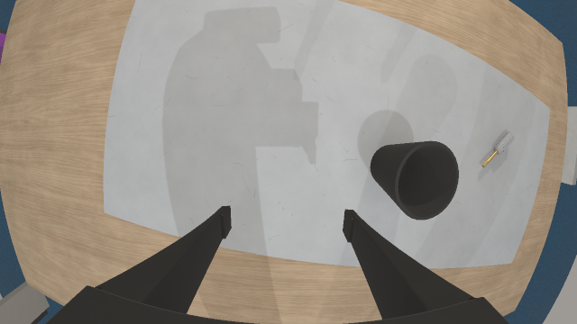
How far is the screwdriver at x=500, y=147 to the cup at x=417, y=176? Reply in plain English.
It comes to 0.165 metres.

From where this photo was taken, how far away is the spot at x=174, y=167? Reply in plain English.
The spot at x=174, y=167 sits about 0.252 metres away.

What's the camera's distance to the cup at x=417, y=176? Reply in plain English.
The camera is 0.234 metres from the cup at x=417, y=176.

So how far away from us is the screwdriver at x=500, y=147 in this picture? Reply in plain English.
0.248 metres from the camera.

